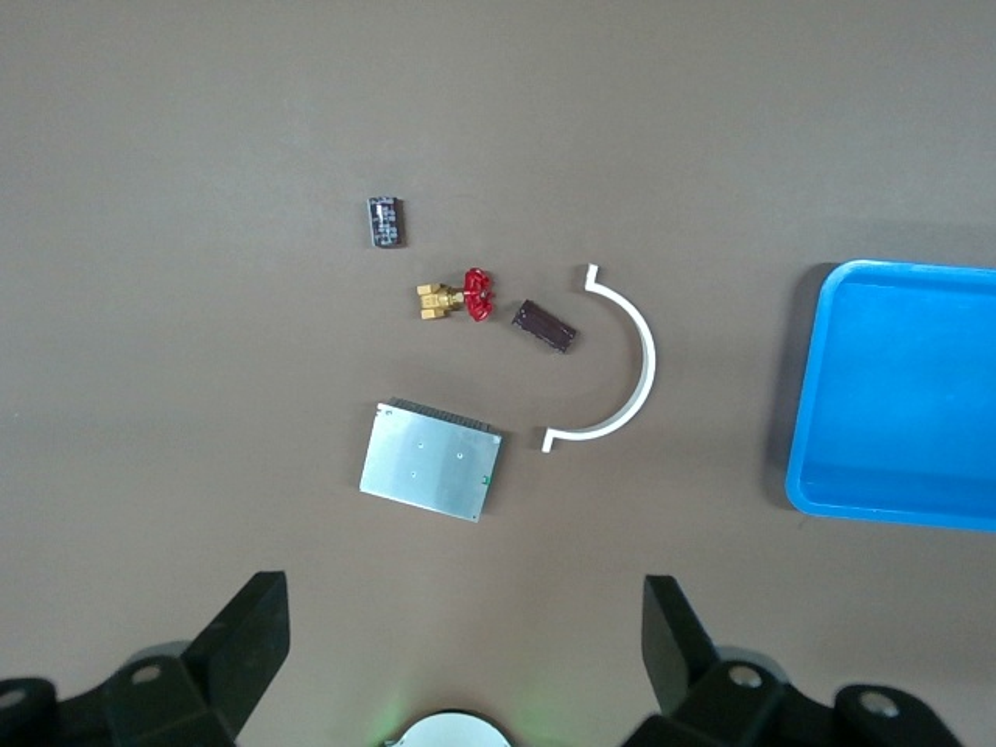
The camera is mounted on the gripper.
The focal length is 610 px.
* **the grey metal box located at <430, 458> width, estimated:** 13.0 centimeters.
